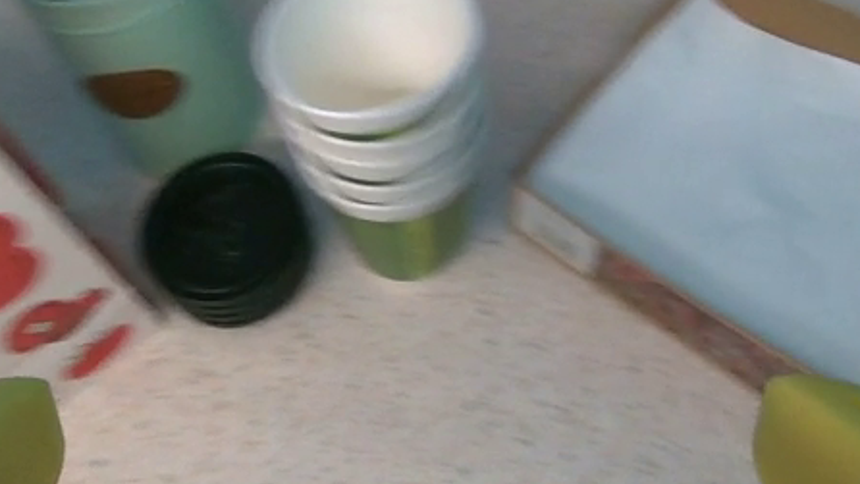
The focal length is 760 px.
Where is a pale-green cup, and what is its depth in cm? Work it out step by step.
Pixel: (153, 49)
Edge pixels: (87, 92), (240, 33)
Apparent size = sqrt((240 - 87)^2 + (92 - 33)^2) = 164 px
Actual size ≈ 9.6 cm
Depth = focal length * actual size / apparent size = 760 * 9.6 / 164 = 44.5 cm
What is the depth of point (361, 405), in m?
0.394
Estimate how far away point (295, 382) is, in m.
0.406
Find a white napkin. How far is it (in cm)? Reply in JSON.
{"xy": [812, 193], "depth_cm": 41.3}
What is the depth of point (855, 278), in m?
0.381
